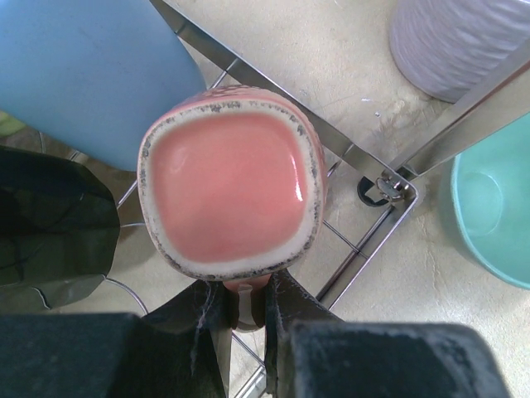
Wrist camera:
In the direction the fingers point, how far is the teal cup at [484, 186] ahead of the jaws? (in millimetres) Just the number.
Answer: 66
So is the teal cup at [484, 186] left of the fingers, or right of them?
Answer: right
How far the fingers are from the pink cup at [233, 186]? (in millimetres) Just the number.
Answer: 75
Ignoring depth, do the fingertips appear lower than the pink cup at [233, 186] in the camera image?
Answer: yes
